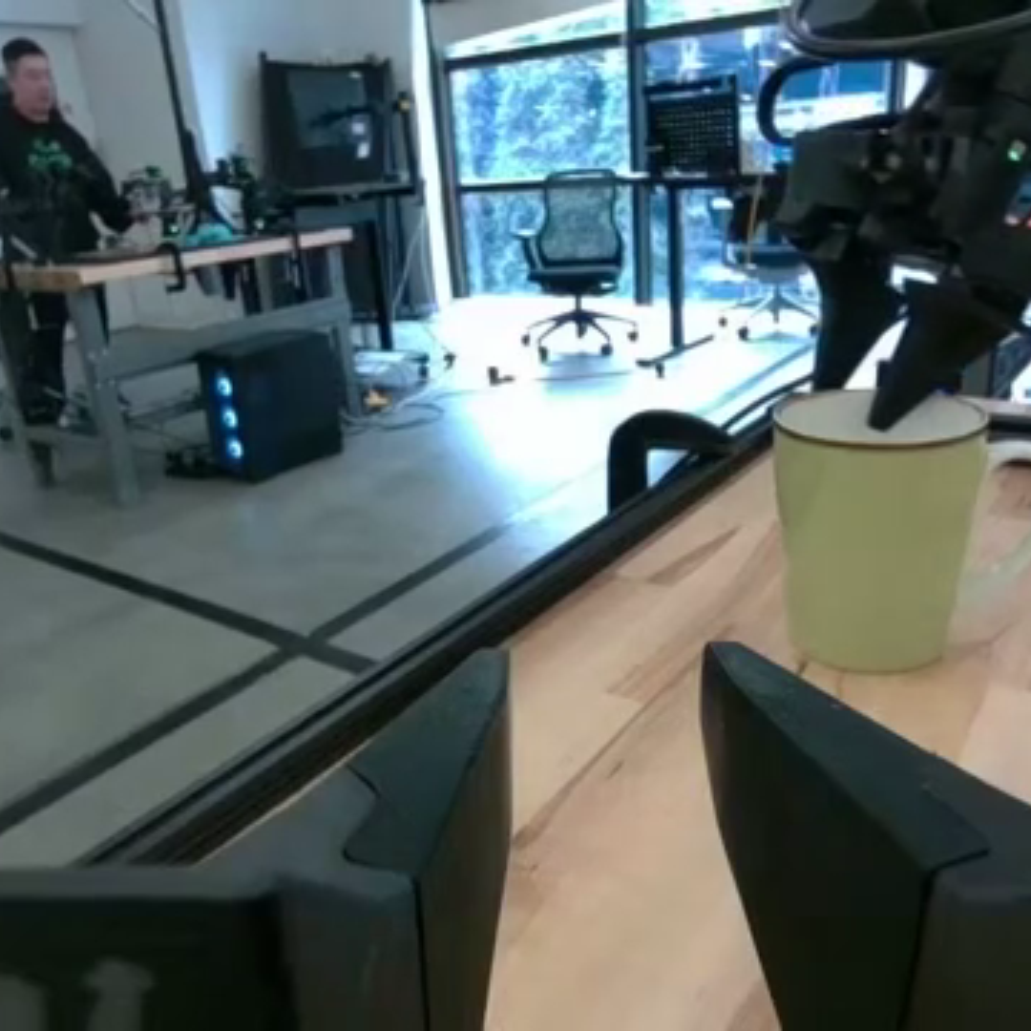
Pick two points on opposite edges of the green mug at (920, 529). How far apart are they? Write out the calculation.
Physical size ≈ 12.2 cm
Opposite edges: (920, 408), (920, 665)
Size in pixels = 665 − 408 = 257 px
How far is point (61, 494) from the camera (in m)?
3.47
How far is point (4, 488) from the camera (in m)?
3.59
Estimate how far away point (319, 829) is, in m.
0.06
